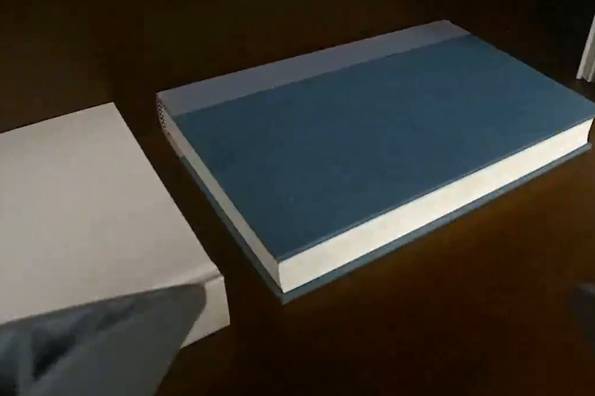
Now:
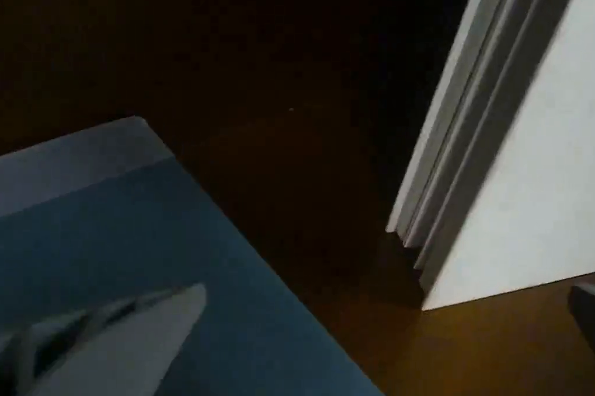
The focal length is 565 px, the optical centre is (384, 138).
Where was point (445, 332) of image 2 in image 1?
out of view
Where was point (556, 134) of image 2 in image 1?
out of view
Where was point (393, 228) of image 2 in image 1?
[578, 77]
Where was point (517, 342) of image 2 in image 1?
out of view
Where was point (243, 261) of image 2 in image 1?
[517, 66]
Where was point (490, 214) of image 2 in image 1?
out of view
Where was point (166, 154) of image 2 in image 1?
[463, 33]
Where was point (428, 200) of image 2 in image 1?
out of view
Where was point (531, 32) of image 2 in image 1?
out of view
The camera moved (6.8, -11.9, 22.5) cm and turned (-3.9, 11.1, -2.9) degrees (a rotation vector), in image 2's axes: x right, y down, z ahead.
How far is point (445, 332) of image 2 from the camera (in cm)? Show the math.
Same point in image 1: out of view, so can't triangulate
Estimated depth ≈ 22.7 cm
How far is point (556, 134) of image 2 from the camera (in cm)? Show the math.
Same point in image 1: out of view, so can't triangulate
Estimated depth ≈ 18.5 cm
